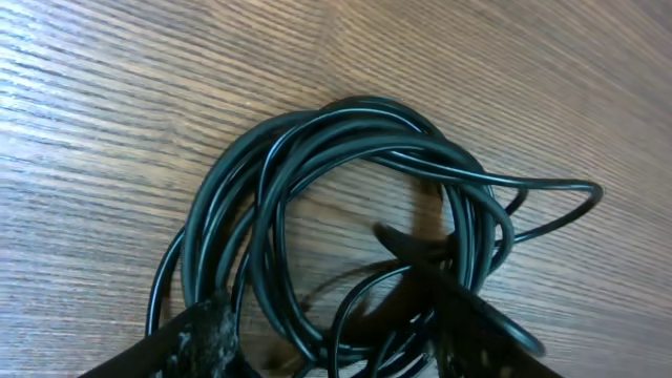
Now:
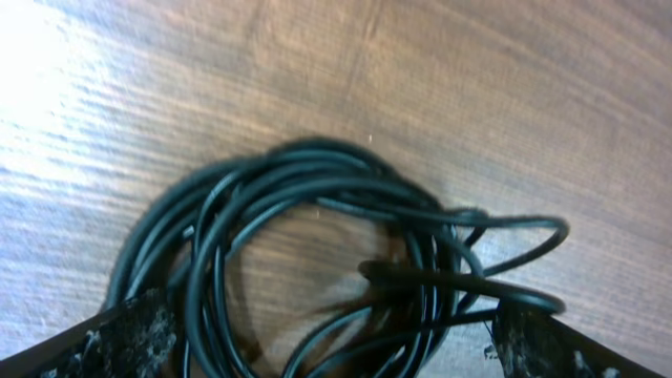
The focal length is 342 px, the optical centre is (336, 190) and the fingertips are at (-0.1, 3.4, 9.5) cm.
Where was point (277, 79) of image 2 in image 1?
[238, 41]
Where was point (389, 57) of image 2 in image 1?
[357, 19]
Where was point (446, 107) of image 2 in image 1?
[419, 74]
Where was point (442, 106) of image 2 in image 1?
[415, 73]
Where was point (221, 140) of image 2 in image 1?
[179, 107]
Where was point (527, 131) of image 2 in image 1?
[501, 99]
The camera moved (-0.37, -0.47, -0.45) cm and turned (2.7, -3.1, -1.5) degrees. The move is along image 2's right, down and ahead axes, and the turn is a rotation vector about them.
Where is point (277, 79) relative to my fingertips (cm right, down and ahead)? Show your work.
In image 1: (238, 41)
Lens distortion: small
With the camera's turn undone = (238, 41) rotated by (-2.7, 3.1, 1.5) degrees = (263, 59)
Shift in y = 59 − 79 = -20 px
Pixels from centre = 59 − 190 = -131 px
Depth = (focal length × move down − pixels from centre × move ahead) ÷ shift = (342 × (-0.47) − (-131) × (-0.45)) ÷ (-20) = (-160.74 − 58.95) ÷ (-20) = -219.69 ÷ (-20) = 11.0 cm
Right of the camera = (x − centre x) × depth ÷ focal length = (277 − 336) × 11.0 ÷ 342 = -1.9 cm
Down from the camera = (y − centre y) × depth ÷ focal length = (79 − 190) × 11.0 ÷ 342 = -3.6 cm
Offset = (right, down, depth) − fingertips = (-1.9, -3.6, 11.0) − (-0.1, 3.4, 9.5) = (-1.8, -7.0, 1.5) cm
Between the fingers? no
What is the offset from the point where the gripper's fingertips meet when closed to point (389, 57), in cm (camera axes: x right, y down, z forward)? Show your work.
In image 1: (357, 19)
Lens distortion: small
With the camera's turn undone = (357, 19) rotated by (-2.7, 3.1, 1.5) degrees = (379, 39)
Shift in y = 39 − 57 = -18 px
Pixels from centre = 39 − 190 = -151 px
Depth = (focal length × move down − pixels from centre × move ahead) ÷ shift = (342 × (-0.47) − (-151) × (-0.45)) ÷ (-18) = (-160.74 − 67.95) ÷ (-18) = -228.69 ÷ (-18) = 12.7 cm
Right of the camera = (x − centre x) × depth ÷ focal length = (389 − 336) × 12.7 ÷ 342 = 2.0 cm
Down from the camera = (y − centre y) × depth ÷ focal length = (57 − 190) × 12.7 ÷ 342 = -4.9 cm
Offset = (right, down, depth) − fingertips = (2.0, -4.9, 12.7) − (-0.1, 3.4, 9.5) = (2.1, -8.3, 3.2) cm
Between the fingers? no
